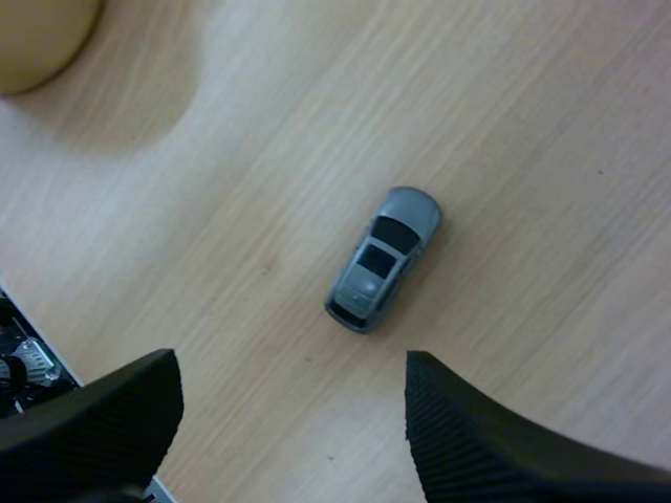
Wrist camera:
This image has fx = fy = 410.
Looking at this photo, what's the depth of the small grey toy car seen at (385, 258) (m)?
Roughly 0.167 m.
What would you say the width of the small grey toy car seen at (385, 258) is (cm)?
Roughly 2.4 cm.
